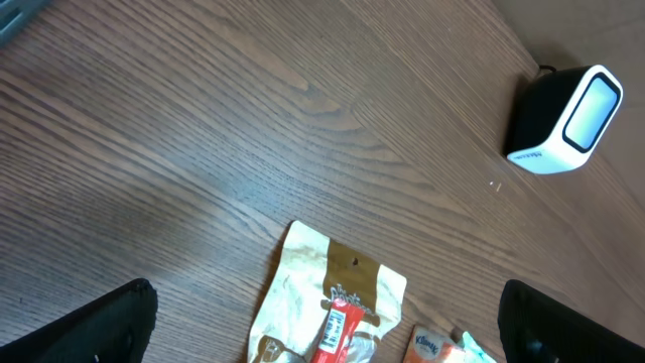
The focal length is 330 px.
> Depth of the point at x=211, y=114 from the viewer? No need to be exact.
Around 10 inches.
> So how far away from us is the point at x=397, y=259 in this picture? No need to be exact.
Around 14 inches.
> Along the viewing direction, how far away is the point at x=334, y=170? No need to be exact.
Around 12 inches.
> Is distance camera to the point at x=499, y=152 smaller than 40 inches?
Yes.
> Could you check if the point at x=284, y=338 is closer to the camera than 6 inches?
No.
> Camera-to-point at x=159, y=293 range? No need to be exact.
Around 3 inches.
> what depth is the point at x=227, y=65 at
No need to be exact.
Around 10 inches.
